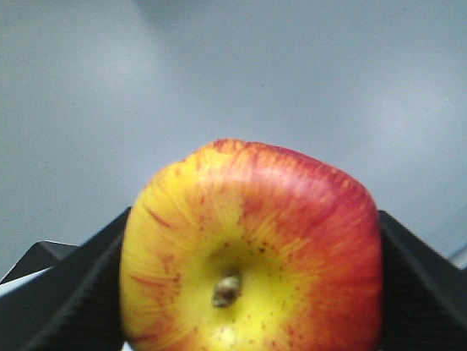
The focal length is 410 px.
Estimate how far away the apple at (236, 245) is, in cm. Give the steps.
Actual span ≈ 6.2 cm
Edges: (122, 245), (380, 245)
Apparent span = 380 − 122 = 258 px
Depth = focal length × actual span ÷ apparent span = 410 × 6.2 ÷ 258 = 9.9 cm
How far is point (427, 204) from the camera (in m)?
1.161
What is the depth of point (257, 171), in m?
0.101
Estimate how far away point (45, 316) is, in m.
0.074
